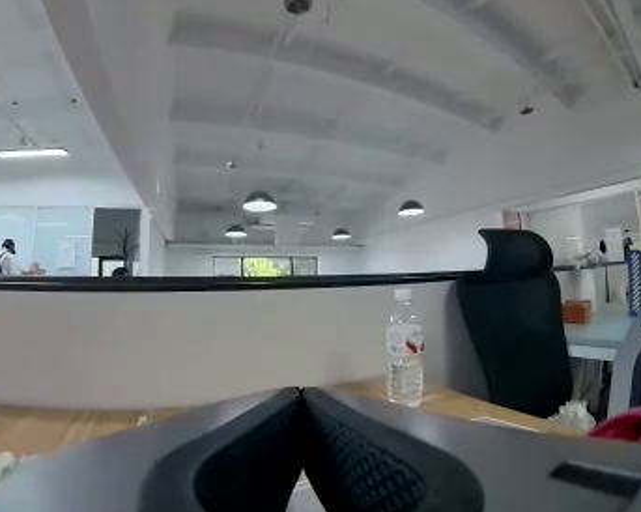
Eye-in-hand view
Prompt: Which one is closer up, the spot at (440,88) or the spot at (225,234)?
Response: the spot at (440,88)

Prompt: The spot at (225,234) from the spot at (440,88), distance?
Response: 4.52 m

Prompt: Which is closer to where the photo was taken from, the spot at (453,116) or the spot at (316,200)?
Response: the spot at (453,116)

Prompt: Can you measure the spot at (316,200) to the spot at (131,70)?
Response: 4.71 m

Prompt: Identify the one closer to the camera: the spot at (131,70) or the spot at (204,184).
Response: the spot at (131,70)

Prompt: What is the depth value of the spot at (453,266)?
Response: 5.19 m

Prompt: Report the point-to-point distance between the spot at (453,266) and the spot at (204,184).
Response: 5.10 m

